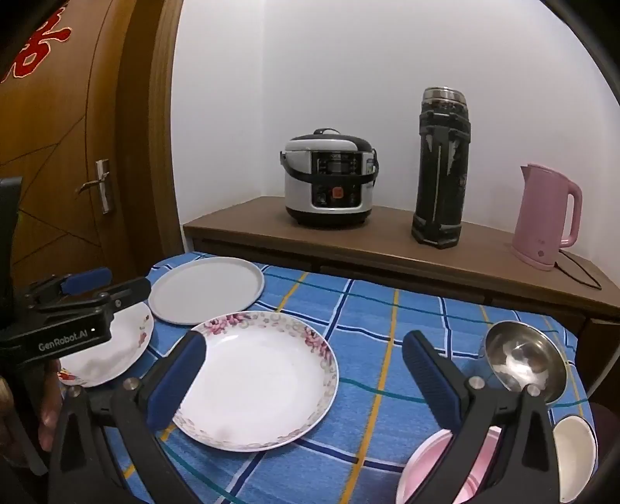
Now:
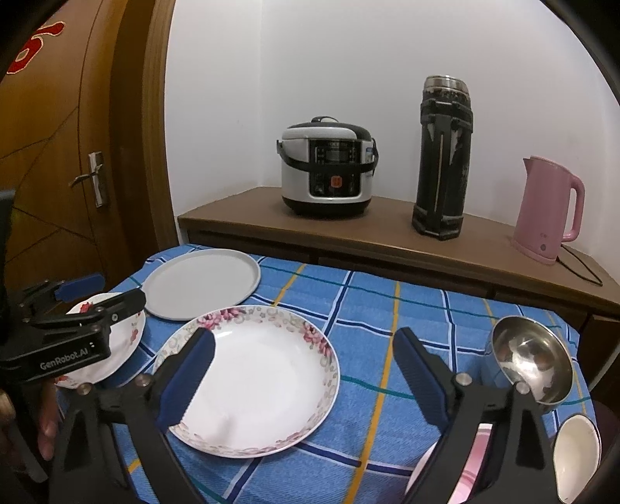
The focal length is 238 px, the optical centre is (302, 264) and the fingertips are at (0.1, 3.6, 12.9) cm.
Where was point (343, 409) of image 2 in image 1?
[341, 409]
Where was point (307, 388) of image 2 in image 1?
[307, 388]
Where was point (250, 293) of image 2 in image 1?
[254, 300]
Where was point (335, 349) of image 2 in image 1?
[334, 352]
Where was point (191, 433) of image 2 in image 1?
[197, 428]
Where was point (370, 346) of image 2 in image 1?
[368, 350]
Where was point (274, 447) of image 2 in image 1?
[276, 442]
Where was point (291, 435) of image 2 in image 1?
[293, 431]
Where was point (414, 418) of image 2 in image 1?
[410, 418]
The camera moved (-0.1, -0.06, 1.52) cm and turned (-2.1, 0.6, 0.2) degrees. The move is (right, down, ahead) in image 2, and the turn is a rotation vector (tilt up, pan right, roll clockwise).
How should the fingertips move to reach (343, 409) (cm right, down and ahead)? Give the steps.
In image 1: (341, 409)
Lens distortion: significant, but it mostly cancels in the depth
With the camera's turn undone = (341, 409) rotated by (2.1, -0.6, -0.2) degrees = (338, 397)
Parallax in y = 397 - 409 = -12 px
Pixels from centre = 397 - 264 = 133 px
Depth = (focal length * move down - pixels from centre * move ahead) / parallax = (238 * (-0.06) - 133 * 1.52) / (-12) = (-14.28 - 202.16) / (-12) = -216.44 / (-12) = 18.0 cm
Right of the camera ~ 3.7 cm
Down from the camera ~ 12.8 cm
Offset = (right, down, depth) - fingertips = (3.7, 12.8, 18.0) - (0.1, 3.6, 12.9) = (3.6, 9.2, 5.1) cm
Is that point where the fingertips would close? no
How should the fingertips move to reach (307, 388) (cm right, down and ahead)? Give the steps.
In image 1: (307, 388)
Lens distortion: too large to triangulate
Depth ~ 19.6 cm
Right of the camera ~ 0.5 cm
Down from the camera ~ 11.2 cm
Offset = (right, down, depth) - fingertips = (0.5, 11.2, 19.6) - (0.1, 3.6, 12.9) = (0.4, 7.6, 6.7) cm
Is that point where the fingertips would close? no
